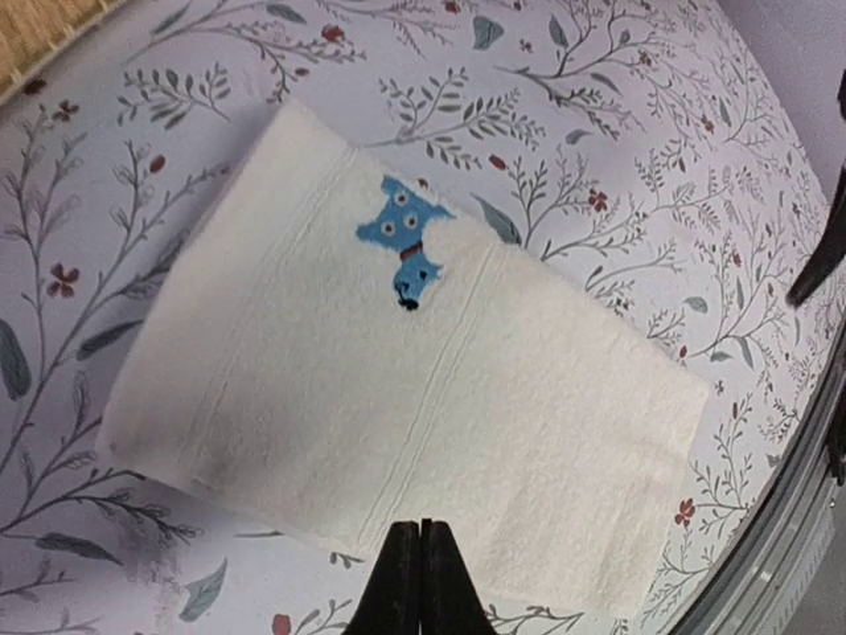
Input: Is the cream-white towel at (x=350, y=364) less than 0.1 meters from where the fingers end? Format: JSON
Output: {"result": true}
